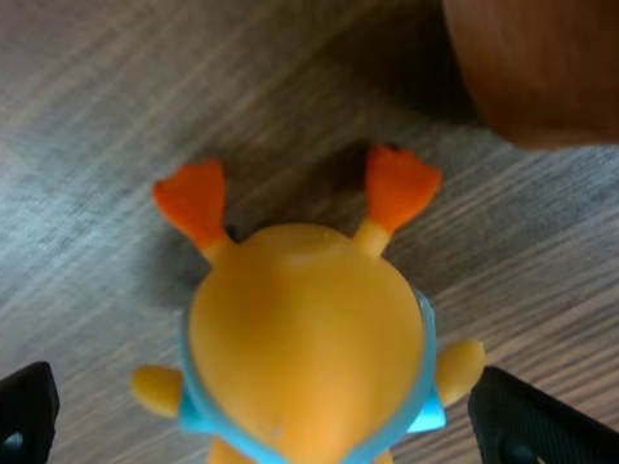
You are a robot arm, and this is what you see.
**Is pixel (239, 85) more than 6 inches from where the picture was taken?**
no

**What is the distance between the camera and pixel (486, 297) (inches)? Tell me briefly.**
Pixel (486, 297) is at a depth of 4.5 inches.

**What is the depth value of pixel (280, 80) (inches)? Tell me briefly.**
Measured from the camera, pixel (280, 80) is 3.7 inches away.

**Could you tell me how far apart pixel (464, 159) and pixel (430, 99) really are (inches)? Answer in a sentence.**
The segment joining pixel (464, 159) and pixel (430, 99) has a length of 0.6 inches.

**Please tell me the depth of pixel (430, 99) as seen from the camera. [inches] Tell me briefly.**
The camera's distance to pixel (430, 99) comes out to 3.7 inches.

